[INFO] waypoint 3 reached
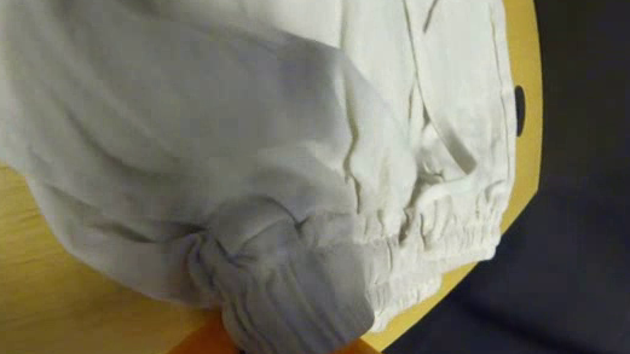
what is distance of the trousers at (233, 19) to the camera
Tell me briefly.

Roughly 11.0 cm from the viewpoint.

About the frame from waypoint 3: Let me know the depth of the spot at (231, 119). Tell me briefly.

10.9 cm, roughly.

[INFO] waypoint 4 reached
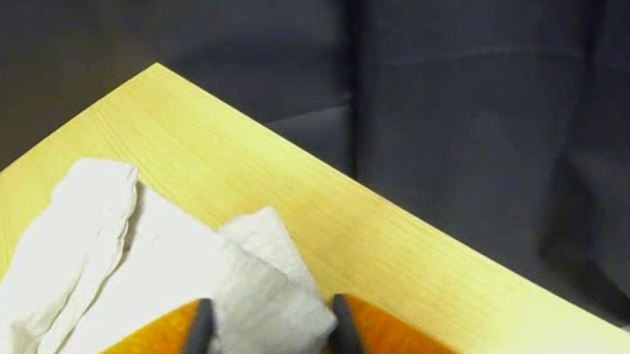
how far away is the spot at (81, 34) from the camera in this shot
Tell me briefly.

Somewhere near 26.3 cm.

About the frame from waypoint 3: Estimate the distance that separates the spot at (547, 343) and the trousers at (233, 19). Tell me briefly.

Around 67.6 cm, point to point.

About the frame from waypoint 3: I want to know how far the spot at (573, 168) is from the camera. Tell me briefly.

Around 46.6 cm.

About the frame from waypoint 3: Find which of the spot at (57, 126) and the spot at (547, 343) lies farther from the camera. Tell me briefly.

The spot at (547, 343) is farther.

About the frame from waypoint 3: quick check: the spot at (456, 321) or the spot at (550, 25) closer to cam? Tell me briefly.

Pretty sure it's the spot at (550, 25).

